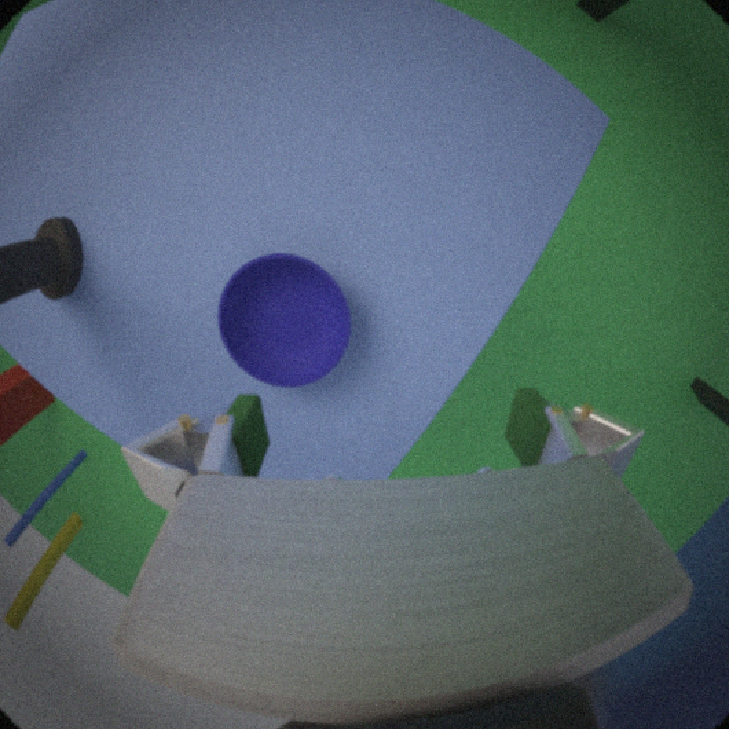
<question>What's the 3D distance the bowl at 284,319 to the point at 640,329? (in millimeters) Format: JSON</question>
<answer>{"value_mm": 1278}</answer>
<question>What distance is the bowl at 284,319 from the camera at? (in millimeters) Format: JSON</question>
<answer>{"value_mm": 233}</answer>
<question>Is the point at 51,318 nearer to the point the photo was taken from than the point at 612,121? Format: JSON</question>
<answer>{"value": true}</answer>
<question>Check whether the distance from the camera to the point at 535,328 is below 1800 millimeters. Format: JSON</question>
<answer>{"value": true}</answer>
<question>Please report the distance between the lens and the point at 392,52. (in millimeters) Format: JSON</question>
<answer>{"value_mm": 148}</answer>
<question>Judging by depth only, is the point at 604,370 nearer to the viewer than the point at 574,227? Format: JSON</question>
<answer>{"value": false}</answer>
